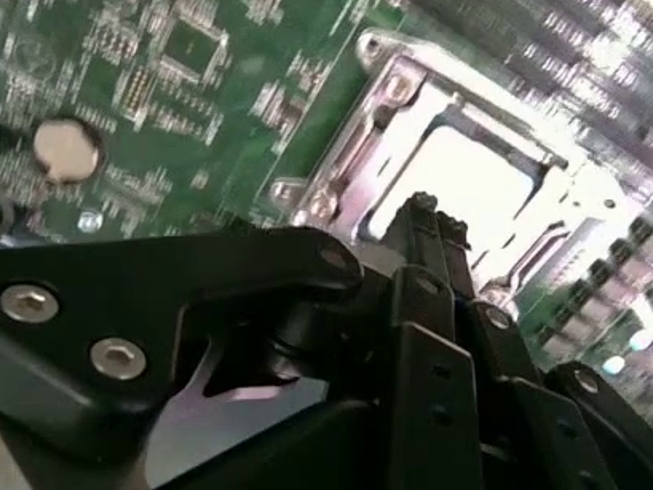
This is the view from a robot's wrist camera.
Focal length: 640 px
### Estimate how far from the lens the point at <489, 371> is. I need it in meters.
0.103 m.

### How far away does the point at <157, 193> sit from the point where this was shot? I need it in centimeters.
22.1 cm.

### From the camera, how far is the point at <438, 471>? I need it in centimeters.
7.0 cm.

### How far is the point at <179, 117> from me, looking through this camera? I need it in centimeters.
20.7 cm.

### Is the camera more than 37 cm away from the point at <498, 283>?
No.

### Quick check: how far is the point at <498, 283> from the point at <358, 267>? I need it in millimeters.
119 mm.

